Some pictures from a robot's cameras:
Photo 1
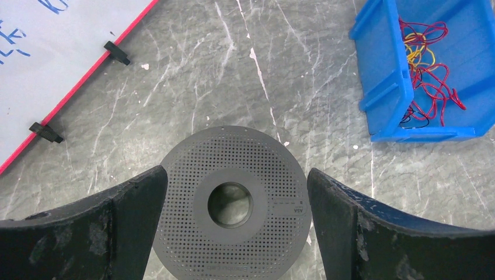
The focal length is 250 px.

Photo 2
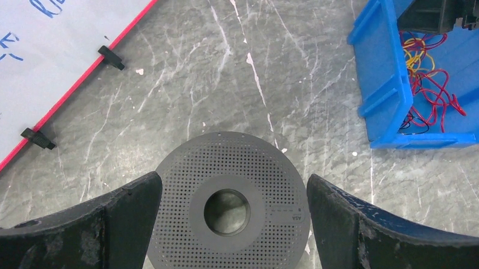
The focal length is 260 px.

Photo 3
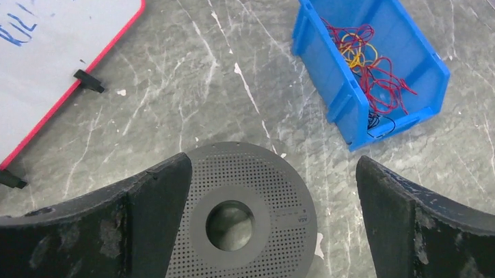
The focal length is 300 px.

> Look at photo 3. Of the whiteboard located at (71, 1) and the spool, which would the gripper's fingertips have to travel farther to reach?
the whiteboard
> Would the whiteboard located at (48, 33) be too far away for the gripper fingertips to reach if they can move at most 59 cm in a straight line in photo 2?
no
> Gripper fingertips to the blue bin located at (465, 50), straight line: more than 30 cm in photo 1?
yes
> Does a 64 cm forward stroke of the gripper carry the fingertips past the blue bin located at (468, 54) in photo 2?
yes
